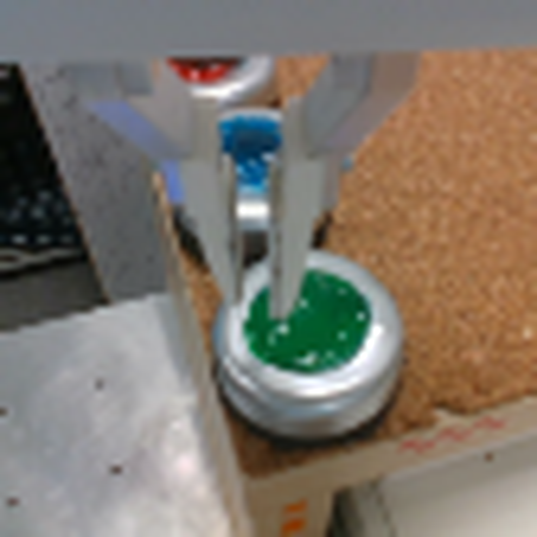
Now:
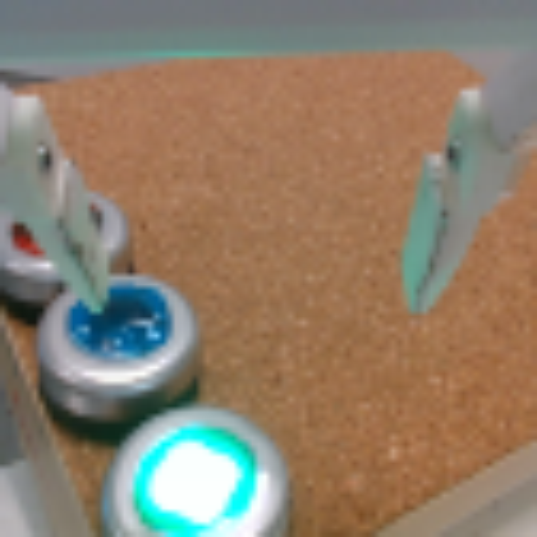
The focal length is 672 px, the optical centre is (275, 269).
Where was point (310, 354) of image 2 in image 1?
[451, 220]
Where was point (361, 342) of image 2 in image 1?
[511, 214]
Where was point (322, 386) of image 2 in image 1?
[459, 254]
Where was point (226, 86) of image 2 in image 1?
out of view
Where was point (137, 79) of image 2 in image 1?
out of view
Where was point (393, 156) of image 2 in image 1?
out of view
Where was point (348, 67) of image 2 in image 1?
out of view
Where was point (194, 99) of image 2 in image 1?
out of view
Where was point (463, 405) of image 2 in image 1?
out of view
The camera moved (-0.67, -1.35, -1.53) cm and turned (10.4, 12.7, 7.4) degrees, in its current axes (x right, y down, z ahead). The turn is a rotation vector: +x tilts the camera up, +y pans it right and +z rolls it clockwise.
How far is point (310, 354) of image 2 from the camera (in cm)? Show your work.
Same point in image 1: (451, 220)
Lens distortion: small
Without the rotation = (451, 220) rotated by (-10.4, -12.7, -7.4) degrees = (299, 330)
Disparity in y = 330 - 354 = -24 px
Pixels from centre = 330 - 269 = 61 px
Depth = (focal length * move down - pixels from centre * move ahead) / disparity = (672 * (-1.35) - 61 * (-1.53)) / (-24) = (-907.2 - (-93.33)) / (-24) = -813.87 / (-24) = 33.9 cm
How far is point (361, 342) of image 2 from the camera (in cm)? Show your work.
Same point in image 1: (511, 214)
Lens distortion: small
Without the rotation = (511, 214) rotated by (-10.4, -12.7, -7.4) degrees = (352, 317)
Disparity in y = 317 - 342 = -25 px
Pixels from centre = 317 - 269 = 48 px
Depth = (focal length * move down - pixels from centre * move ahead) / disparity = (672 * (-1.35) - 48 * (-1.53)) / (-25) = (-907.2 - (-73.44)) / (-25) = -833.76 / (-25) = 33.4 cm
